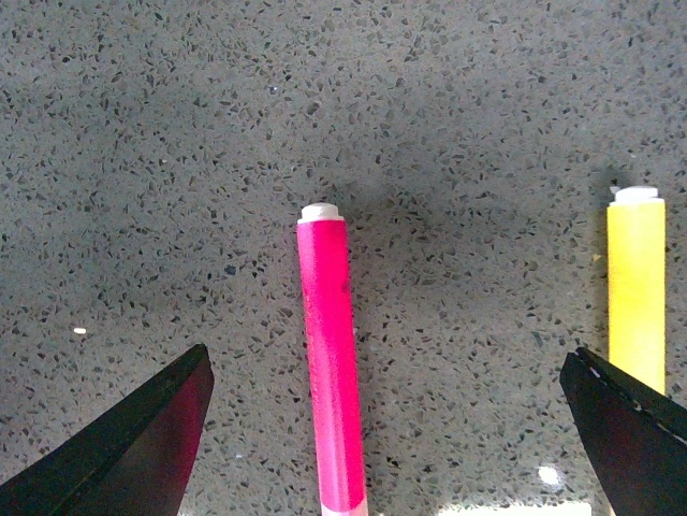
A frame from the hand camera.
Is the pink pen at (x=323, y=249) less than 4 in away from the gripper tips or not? yes
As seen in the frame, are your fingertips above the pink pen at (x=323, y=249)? no
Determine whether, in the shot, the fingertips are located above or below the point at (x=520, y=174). below
